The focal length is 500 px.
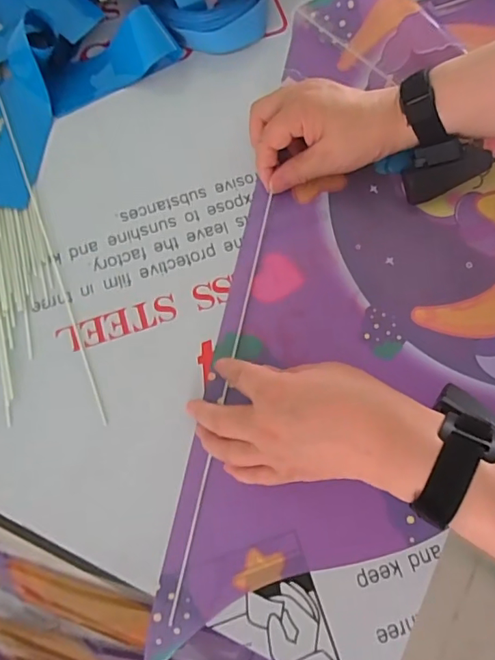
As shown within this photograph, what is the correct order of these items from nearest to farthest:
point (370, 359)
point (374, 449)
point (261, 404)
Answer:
1. point (374, 449)
2. point (261, 404)
3. point (370, 359)

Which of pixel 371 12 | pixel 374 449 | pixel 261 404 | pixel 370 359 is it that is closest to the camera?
pixel 374 449

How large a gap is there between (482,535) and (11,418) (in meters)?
0.34

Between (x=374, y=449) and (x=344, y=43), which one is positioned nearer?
(x=374, y=449)

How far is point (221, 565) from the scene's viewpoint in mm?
364

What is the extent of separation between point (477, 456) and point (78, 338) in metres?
0.31

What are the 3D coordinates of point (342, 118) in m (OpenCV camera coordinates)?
(0.080, -0.163, 0.369)

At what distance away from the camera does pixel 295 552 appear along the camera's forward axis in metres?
0.36

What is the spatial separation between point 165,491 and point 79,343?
0.446 feet

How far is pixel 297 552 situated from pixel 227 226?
0.26 m

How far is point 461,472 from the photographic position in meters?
0.26

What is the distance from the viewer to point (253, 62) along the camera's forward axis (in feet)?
1.59

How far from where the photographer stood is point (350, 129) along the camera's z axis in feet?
1.22

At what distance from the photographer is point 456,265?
0.38m

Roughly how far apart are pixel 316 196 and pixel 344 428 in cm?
21.4

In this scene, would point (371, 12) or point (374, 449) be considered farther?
point (371, 12)

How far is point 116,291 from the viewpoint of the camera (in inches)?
17.11

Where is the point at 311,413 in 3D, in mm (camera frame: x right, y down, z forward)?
(46, 51, 302)

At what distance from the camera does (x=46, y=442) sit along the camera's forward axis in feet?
1.35

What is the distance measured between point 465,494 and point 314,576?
14.4 cm

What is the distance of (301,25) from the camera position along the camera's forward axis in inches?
18.12

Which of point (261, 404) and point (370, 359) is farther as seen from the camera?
point (370, 359)

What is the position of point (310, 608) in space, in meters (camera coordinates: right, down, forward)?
(0.052, 0.194, 0.346)
